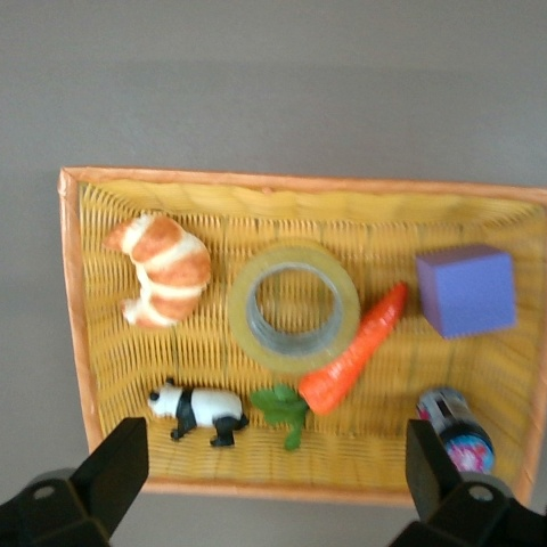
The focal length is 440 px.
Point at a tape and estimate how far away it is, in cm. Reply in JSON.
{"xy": [282, 352], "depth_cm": 38.5}
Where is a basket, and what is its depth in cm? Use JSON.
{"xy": [375, 222], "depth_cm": 40.0}
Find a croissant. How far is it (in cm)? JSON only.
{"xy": [170, 259], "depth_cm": 36.3}
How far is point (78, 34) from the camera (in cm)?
37.2
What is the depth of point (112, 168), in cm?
34.0
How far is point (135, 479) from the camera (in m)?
0.14
